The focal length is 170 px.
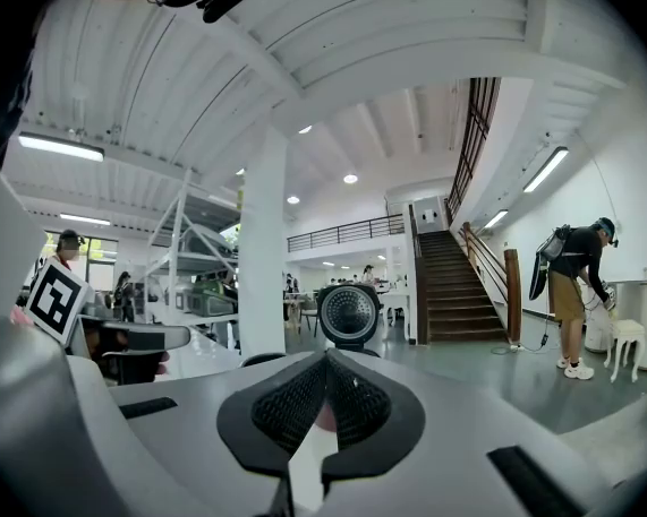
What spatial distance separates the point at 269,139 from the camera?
1.27 meters

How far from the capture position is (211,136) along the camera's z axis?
4.926 feet

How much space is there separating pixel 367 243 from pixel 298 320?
4.21 metres

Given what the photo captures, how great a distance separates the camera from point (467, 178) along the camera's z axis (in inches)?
115.01

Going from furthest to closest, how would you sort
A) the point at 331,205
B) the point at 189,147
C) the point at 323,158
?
the point at 331,205 → the point at 323,158 → the point at 189,147

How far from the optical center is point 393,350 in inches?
84.85

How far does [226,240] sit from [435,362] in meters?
2.54

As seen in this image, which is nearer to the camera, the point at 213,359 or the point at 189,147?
the point at 213,359

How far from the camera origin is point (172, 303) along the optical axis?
30.90 inches

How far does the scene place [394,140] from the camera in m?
4.71

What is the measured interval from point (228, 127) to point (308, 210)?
6255mm

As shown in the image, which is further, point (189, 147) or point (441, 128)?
point (441, 128)

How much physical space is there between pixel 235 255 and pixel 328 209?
629.9 cm

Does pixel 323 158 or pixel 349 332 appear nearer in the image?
pixel 349 332

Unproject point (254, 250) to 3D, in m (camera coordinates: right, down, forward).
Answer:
(-0.459, -0.055, 1.094)

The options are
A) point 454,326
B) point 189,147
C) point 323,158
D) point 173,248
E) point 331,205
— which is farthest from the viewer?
point 331,205

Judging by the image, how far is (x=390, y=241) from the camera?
19.239 feet

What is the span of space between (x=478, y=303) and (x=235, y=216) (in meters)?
3.73

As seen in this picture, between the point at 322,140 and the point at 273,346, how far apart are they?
18.922ft

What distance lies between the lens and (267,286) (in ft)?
3.73

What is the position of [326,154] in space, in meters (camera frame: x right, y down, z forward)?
(0.105, -3.616, 5.450)

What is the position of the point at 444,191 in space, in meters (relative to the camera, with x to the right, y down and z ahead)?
(4.265, -2.424, 5.107)

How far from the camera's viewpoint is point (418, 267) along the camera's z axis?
226.8 cm
